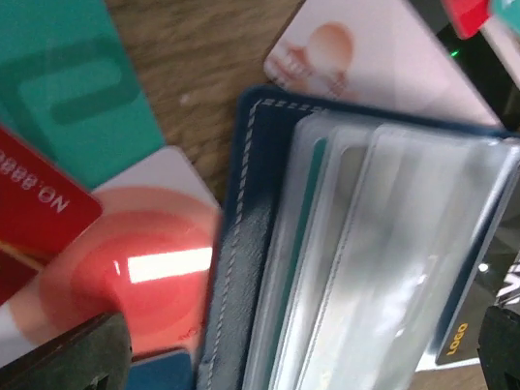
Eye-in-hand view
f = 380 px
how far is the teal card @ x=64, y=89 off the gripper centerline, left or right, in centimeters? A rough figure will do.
5 to the left
